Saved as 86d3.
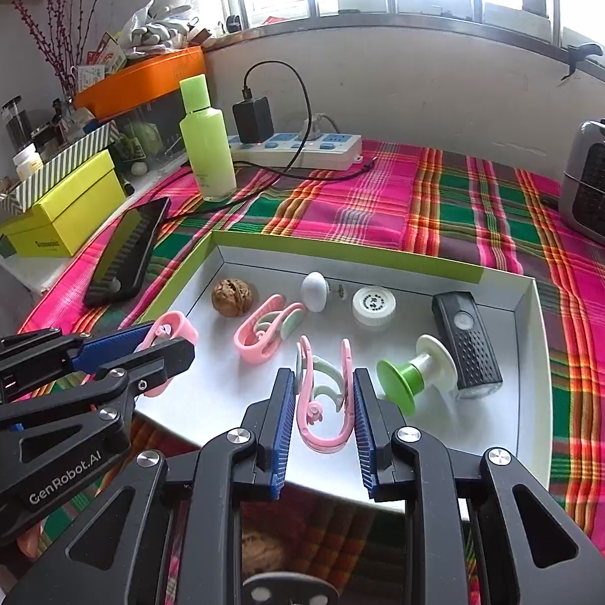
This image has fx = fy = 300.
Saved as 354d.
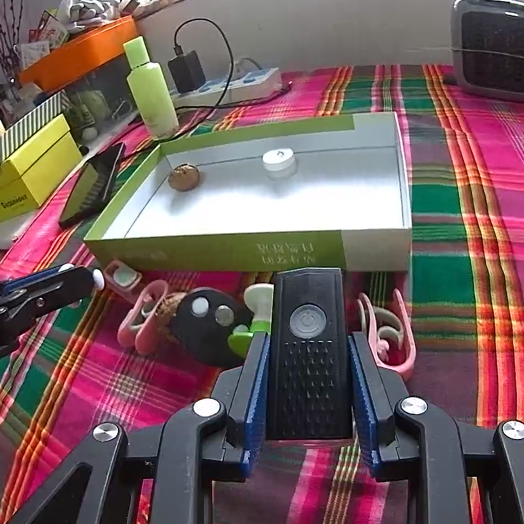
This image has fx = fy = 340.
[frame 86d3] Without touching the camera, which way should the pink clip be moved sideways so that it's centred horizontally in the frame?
Right.
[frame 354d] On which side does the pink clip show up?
Left.
